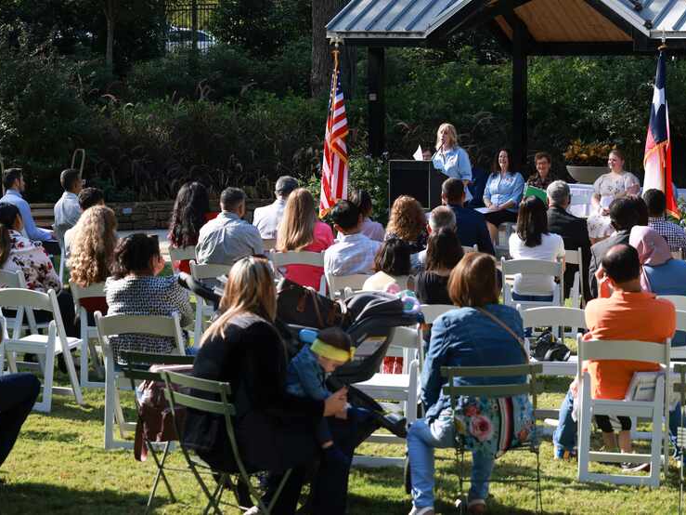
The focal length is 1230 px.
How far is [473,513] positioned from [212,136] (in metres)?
15.9

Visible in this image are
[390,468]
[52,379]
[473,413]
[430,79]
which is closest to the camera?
[473,413]

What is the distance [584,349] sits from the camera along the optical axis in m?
6.59

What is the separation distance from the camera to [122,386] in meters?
7.44

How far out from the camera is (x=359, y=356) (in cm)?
682

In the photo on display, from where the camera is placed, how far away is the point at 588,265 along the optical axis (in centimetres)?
1213

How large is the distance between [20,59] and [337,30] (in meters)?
5.92

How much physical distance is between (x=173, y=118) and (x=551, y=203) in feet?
36.6

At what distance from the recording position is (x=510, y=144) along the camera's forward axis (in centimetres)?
2235

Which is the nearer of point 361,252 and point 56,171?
point 361,252

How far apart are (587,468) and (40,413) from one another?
377 cm

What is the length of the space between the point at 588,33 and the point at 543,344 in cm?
1087

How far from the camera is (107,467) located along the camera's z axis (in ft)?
23.2

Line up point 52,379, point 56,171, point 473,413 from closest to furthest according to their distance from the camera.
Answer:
1. point 473,413
2. point 52,379
3. point 56,171

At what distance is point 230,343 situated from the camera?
5.47 metres

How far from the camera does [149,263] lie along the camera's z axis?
764 centimetres

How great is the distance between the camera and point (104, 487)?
6683mm

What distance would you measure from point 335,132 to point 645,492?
9.60 m

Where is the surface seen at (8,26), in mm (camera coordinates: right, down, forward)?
(-6235, -4304, 22920)

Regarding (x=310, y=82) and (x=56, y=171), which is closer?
(x=56, y=171)

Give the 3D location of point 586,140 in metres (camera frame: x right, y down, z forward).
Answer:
(4.54, -2.17, 23.06)

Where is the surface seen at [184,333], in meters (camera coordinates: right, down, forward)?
(-1.09, 0.52, 8.46)

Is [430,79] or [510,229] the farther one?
[430,79]
